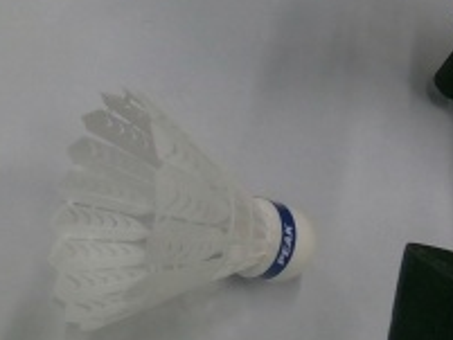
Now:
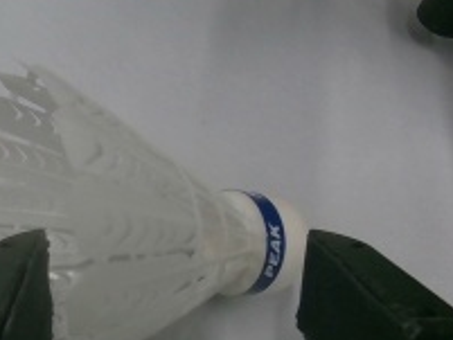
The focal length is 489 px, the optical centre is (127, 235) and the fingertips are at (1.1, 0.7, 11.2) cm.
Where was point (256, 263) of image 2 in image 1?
[272, 252]
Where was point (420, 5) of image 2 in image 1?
[437, 72]
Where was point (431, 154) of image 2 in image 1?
[433, 195]
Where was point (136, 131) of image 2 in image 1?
[191, 146]
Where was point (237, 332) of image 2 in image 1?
[253, 308]
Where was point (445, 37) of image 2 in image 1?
out of view
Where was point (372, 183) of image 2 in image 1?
[379, 211]
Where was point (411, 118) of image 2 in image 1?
[419, 164]
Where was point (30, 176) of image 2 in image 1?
[109, 170]
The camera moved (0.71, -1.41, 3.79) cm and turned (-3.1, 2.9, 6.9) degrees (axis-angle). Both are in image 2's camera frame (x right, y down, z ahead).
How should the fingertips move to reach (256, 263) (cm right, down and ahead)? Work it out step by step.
Same point in image 1: (272, 252)
Lens distortion: small
Corrected for the turn = (272, 252) rotated by (3.1, -2.9, -6.9) degrees = (245, 210)
Disparity in y = 210 - 263 = -53 px
Pixels from centre = 210 - 235 = -25 px
Depth = (focal length * move down - pixels from centre * move ahead) / disparity = (489 * (-1.41) - (-25) * 3.79) / (-53) = (-689.49 - (-94.75)) / (-53) = -594.74 / (-53) = 11.2 cm
Right of the camera = (x - centre x) * depth / focal length = (256 - 127) * 11.2 / 489 = 3.0 cm
Down from the camera = (y - centre y) * depth / focal length = (263 - 235) * 11.2 / 489 = 0.6 cm
Offset = (right, down, depth) - fingertips = (3.0, 0.6, 11.2) - (1.1, 0.7, 11.2) = (1.9, -0.1, 0.0) cm
Would the fingertips close on that exact spot? yes
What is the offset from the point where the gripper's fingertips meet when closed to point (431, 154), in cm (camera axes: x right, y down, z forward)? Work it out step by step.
Same point in image 1: (433, 195)
Lens distortion: small
Corrected for the turn = (433, 195) rotated by (3.1, -2.9, -6.9) degrees = (393, 136)
Disparity in x = 393 - 431 = -38 px
Pixels from centre = 393 - 127 = 266 px
Depth = (focal length * move right - pixels from centre * move ahead) / disparity = (489 * 0.71 - 266 * 3.79) / (-38) = (347.19 - 1008.14) / (-38) = -660.95 / (-38) = 17.4 cm
Right of the camera = (x - centre x) * depth / focal length = (431 - 127) * 17.4 / 489 = 10.8 cm
Down from the camera = (y - centre y) * depth / focal length = (154 - 235) * 17.4 / 489 = -2.9 cm
Offset = (right, down, depth) - fingertips = (10.8, -2.9, 17.4) - (1.1, 0.7, 11.2) = (9.7, -3.6, 6.2) cm
Would the fingertips close on that exact spot? no
